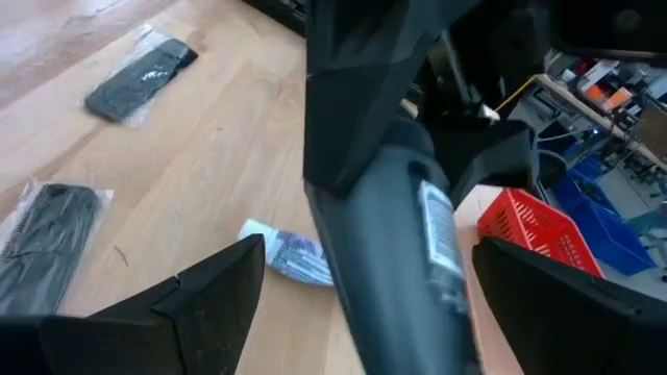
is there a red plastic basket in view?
yes, there is
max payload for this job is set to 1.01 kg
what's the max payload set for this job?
1.01 kg
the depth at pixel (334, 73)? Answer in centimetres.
8.8 centimetres.
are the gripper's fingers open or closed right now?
they look open
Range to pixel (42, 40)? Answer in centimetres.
24.6 centimetres.
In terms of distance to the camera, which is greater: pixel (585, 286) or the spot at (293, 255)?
The spot at (293, 255).
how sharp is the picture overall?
it's a bit soft and blurry, especially on the dark object up close.
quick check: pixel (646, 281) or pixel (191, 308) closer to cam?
Pixel (191, 308).
